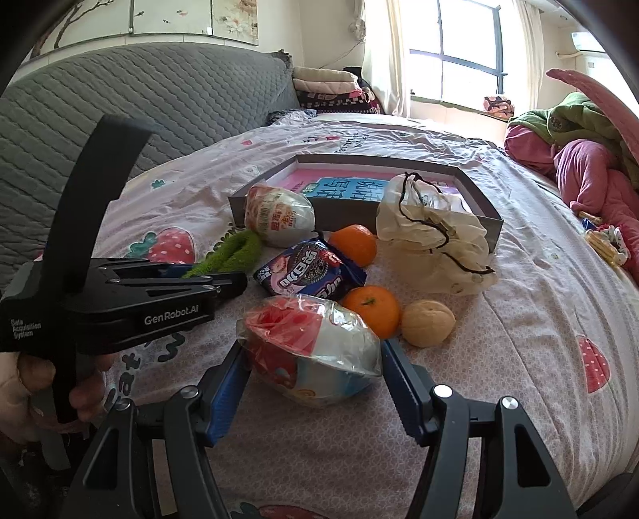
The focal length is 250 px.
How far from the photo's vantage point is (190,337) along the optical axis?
153 millimetres

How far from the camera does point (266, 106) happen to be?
1178mm

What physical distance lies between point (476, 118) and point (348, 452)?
3.212 m

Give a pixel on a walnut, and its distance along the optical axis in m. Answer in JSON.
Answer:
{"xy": [427, 323], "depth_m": 0.132}

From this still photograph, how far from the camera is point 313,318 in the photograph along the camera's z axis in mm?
102

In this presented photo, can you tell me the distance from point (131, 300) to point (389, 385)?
0.117 meters

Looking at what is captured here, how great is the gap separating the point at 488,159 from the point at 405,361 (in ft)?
2.365

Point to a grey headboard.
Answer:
(139, 107)

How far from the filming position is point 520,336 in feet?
0.424

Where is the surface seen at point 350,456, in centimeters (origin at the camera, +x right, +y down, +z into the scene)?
(1.6, 8.4, 9.4)

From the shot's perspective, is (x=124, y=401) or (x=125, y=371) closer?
(x=124, y=401)

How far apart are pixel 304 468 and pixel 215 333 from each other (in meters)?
0.104

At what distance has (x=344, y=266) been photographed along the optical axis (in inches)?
6.37

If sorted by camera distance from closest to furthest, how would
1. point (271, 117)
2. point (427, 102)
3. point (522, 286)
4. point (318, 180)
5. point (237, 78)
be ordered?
point (522, 286) < point (318, 180) < point (237, 78) < point (271, 117) < point (427, 102)

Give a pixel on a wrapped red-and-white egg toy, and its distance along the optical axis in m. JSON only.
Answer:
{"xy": [312, 347], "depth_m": 0.094}

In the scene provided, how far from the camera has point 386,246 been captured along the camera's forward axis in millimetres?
174

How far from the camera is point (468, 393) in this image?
0.359 ft

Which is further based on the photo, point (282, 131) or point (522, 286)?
point (282, 131)

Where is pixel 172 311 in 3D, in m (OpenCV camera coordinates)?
(-0.067, 0.015, 0.099)

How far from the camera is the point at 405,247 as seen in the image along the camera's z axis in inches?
6.41
